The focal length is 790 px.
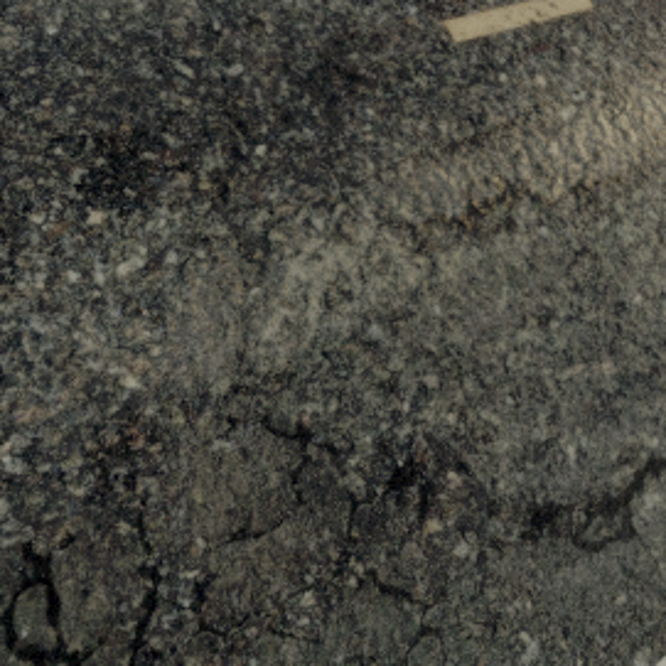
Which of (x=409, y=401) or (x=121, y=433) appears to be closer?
(x=121, y=433)

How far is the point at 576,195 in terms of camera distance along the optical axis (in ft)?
17.1

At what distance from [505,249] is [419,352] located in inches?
37.4

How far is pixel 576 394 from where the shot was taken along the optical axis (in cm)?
473

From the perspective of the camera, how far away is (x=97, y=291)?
11.4 feet

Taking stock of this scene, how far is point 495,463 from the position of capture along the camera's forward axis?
4.33m

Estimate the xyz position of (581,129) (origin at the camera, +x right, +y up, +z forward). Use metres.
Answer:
(1.62, 1.40, 5.43)

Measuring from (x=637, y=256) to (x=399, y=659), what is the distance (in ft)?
9.62

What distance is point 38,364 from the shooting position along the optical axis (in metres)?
3.26

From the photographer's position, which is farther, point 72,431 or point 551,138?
point 551,138

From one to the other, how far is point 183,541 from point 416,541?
115cm

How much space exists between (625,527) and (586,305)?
1206 millimetres

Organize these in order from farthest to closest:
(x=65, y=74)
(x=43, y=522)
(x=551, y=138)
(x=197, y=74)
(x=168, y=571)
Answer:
(x=551, y=138) → (x=197, y=74) → (x=65, y=74) → (x=168, y=571) → (x=43, y=522)

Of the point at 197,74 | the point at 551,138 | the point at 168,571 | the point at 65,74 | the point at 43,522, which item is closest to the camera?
the point at 43,522

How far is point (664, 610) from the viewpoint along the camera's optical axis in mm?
4640

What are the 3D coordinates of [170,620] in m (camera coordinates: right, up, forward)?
(-0.67, -1.12, 3.31)

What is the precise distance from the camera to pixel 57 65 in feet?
12.0

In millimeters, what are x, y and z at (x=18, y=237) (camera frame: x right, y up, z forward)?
(-1419, 431, 3346)

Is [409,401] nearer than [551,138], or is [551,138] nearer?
[409,401]

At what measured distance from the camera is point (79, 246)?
348 centimetres

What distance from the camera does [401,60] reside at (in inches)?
190

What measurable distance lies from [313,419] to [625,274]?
244 centimetres

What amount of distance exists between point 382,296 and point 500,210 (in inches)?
43.1
